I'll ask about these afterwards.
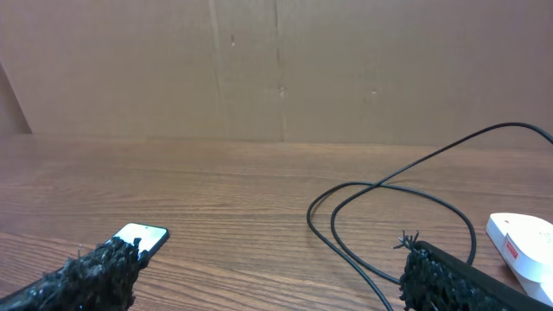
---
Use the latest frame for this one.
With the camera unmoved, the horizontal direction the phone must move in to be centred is right.
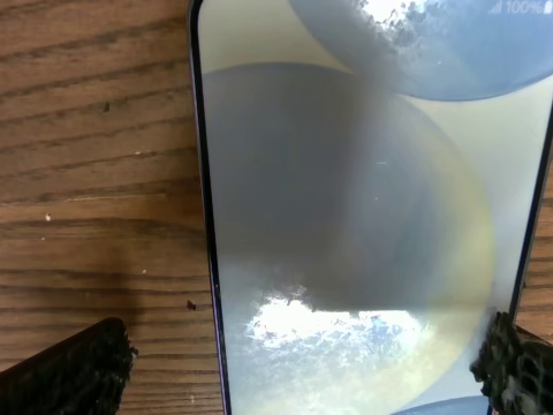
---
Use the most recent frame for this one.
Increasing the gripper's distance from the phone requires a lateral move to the left.
